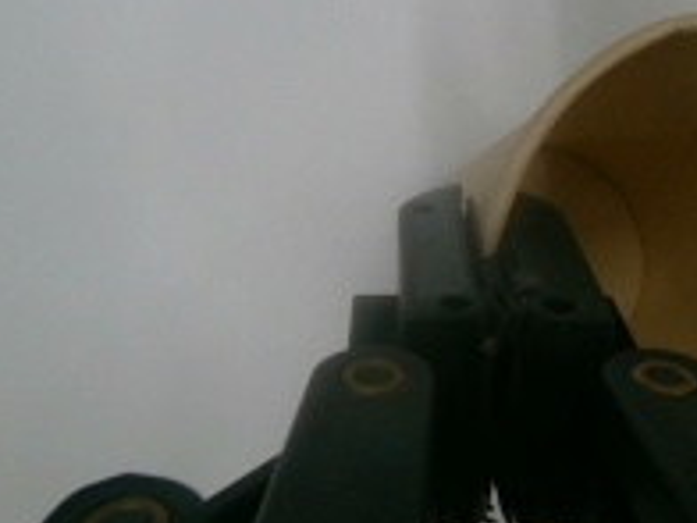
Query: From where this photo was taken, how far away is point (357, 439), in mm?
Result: It's roughly 67mm from the lens.
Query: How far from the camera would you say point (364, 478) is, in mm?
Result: That's 62mm.
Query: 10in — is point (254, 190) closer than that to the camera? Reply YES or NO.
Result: YES
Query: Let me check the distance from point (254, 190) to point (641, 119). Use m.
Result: I'd say 0.093m.
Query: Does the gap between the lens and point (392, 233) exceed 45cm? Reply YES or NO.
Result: NO
